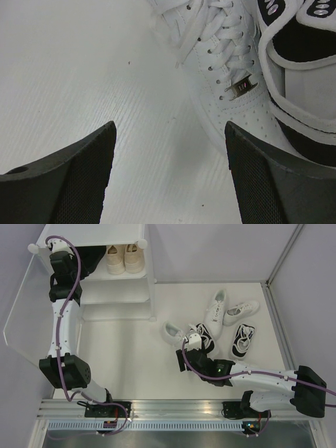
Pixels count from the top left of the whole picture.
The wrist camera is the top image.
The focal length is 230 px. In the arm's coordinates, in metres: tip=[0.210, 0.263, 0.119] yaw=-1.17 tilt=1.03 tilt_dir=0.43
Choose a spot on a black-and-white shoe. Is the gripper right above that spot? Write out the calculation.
Black-and-white shoe: pixel (314, 72)
Going straight down, the gripper lands at: (175, 130)
Offset right in the image ≈ 0.110 m
Offset up in the image ≈ 0.041 m
Image right, in the arm's axes = (cos(yaw), sin(yaw)) = (cos(-1.17), sin(-1.17)) = (0.390, -0.921)
Image up, in the arm's axes = (-sin(yaw), cos(yaw)) = (0.921, 0.390)
Move = offset right · image right + offset up · image up = 0.110 · (0.390, -0.921) + 0.041 · (0.921, 0.390) = (0.081, -0.085) m
Target = tip + move = (0.210, 0.263) + (0.081, -0.085) = (0.291, 0.178) m
Distance to move = √(0.081² + (-0.085)²) = 0.117 m
Lined up (within 0.02 m)? 0.117 ≥ 0.02, so no
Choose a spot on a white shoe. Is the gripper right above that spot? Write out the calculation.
White shoe: pixel (214, 30)
Going straight down, the gripper lands at: (175, 130)
Offset right in the image ≈ 0.034 m
Offset up in the image ≈ 0.073 m
Image right, in the arm's axes = (cos(yaw), sin(yaw)) = (cos(-1.17), sin(-1.17)) = (0.390, -0.921)
Image up, in the arm's axes = (-sin(yaw), cos(yaw)) = (0.921, 0.390)
Move = offset right · image right + offset up · image up = 0.034 · (0.390, -0.921) + 0.073 · (0.921, 0.390) = (0.080, -0.003) m
Target = tip + move = (0.210, 0.263) + (0.080, -0.003) = (0.290, 0.260) m
Distance to move = √(0.080² + (-0.003)²) = 0.080 m
Lined up (within 0.02 m)? 0.080 ≥ 0.02, so no
